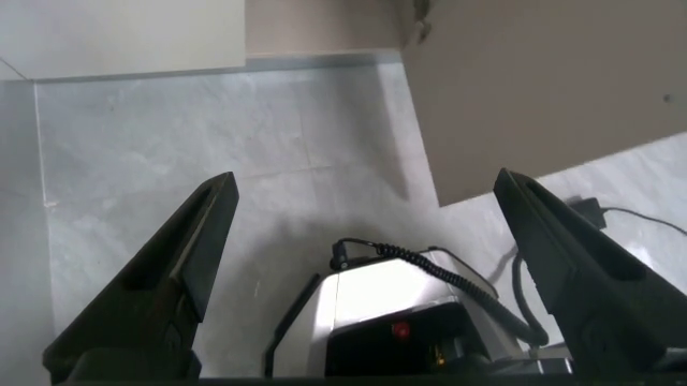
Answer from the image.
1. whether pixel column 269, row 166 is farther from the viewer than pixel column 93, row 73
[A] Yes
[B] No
A
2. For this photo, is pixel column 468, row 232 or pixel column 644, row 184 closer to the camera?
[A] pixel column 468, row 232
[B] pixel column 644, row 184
A
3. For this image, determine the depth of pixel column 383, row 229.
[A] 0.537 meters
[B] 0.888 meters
B
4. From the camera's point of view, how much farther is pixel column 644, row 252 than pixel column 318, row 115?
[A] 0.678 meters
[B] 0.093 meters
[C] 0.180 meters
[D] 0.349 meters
C
